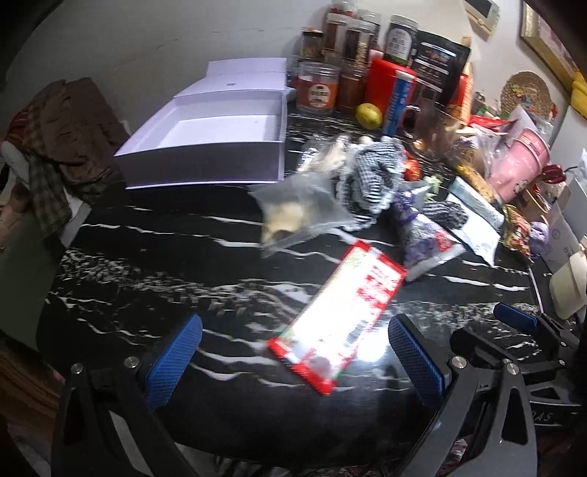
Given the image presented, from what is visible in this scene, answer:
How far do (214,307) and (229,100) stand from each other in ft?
1.257

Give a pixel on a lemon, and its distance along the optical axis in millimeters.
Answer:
[368,114], 362 millimeters

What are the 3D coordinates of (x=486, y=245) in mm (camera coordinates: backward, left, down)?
(-245, -290, -5)

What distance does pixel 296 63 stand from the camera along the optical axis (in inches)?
15.92

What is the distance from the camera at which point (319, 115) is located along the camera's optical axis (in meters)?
0.419

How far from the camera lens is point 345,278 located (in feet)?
0.628

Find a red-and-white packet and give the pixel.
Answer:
(342, 318)

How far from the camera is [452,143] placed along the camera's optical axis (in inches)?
12.69

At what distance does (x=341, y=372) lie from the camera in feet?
0.496

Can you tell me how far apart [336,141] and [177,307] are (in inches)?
9.96

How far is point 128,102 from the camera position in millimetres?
554

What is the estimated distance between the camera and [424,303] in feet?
0.627

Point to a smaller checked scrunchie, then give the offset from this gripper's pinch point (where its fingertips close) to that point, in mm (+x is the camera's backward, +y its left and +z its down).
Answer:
[445,215], offset (-109, -196, -77)

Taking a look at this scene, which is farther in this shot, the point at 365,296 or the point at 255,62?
the point at 255,62

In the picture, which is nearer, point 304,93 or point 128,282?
point 128,282

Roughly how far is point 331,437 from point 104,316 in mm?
226

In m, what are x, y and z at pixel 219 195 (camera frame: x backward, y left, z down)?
(-0.252, 0.086, -0.063)

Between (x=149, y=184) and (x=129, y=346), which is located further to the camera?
(x=149, y=184)

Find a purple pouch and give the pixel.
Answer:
(426, 241)

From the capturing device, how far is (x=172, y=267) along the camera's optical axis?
0.634 feet

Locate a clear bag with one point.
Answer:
(297, 217)

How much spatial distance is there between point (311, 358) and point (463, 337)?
0.361 feet

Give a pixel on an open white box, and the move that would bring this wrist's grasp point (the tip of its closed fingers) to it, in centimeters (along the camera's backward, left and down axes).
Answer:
[205,146], offset (-8.8, 9.7, -14.8)
